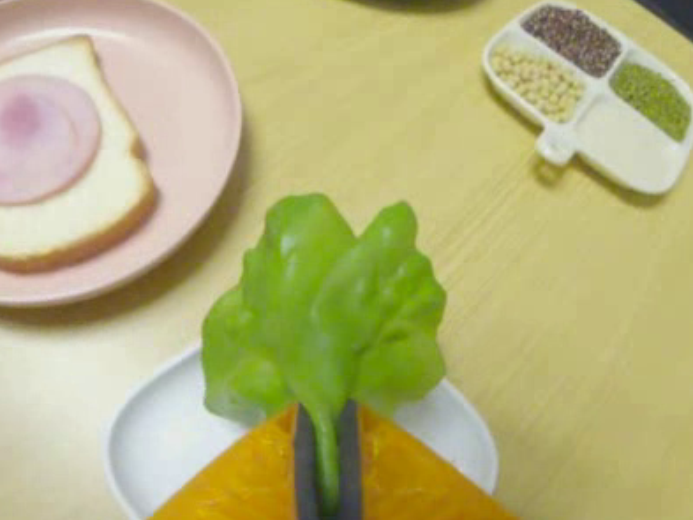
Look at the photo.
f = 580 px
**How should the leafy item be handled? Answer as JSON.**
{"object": "green leafy item", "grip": "gently by the stem", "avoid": "crushing the leaves"}

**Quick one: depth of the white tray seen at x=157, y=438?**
It's 21.5 cm away.

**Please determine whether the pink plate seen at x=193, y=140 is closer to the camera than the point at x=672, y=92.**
Yes.

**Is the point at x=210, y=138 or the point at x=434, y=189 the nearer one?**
That would be the point at x=210, y=138.

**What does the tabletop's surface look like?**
It is a light yellowish surface with faint wood-like grain lines.

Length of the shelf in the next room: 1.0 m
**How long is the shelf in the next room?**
The shelf in the next room is 1.0 m long.

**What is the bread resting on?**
A pink plate

